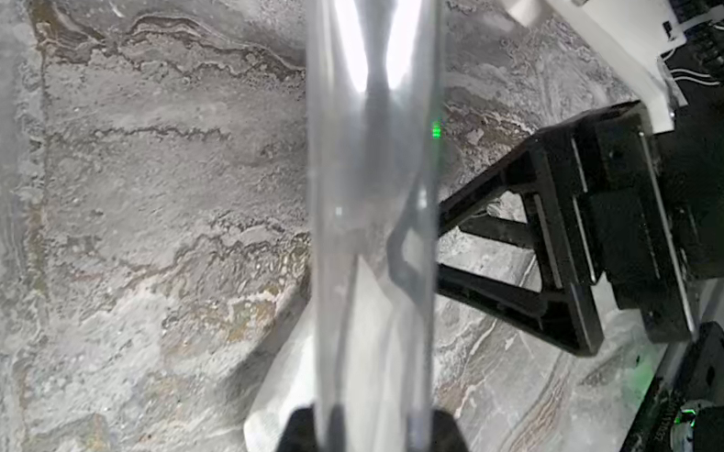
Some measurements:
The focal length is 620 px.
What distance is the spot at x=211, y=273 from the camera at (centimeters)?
about 26.4 centimeters
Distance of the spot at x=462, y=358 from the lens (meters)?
about 0.335 meters
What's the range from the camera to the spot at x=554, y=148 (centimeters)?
about 21.8 centimeters
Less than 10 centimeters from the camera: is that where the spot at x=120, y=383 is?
no
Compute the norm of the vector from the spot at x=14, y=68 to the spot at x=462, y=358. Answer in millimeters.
about 242 millimeters
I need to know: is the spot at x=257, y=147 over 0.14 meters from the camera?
yes
